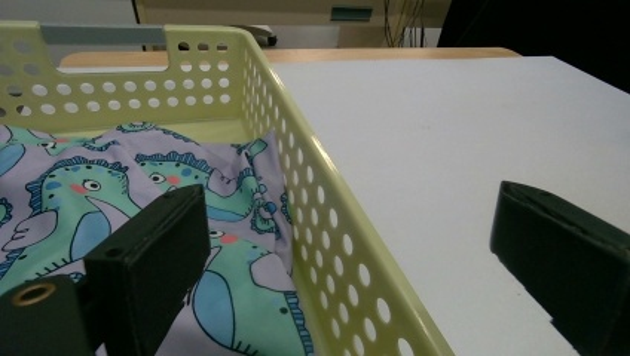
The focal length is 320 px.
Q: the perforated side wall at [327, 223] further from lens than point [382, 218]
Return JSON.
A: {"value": false}
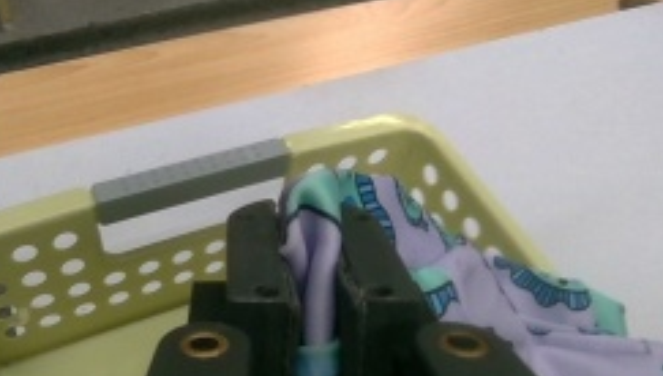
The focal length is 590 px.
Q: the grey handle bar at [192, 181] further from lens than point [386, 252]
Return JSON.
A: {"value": true}
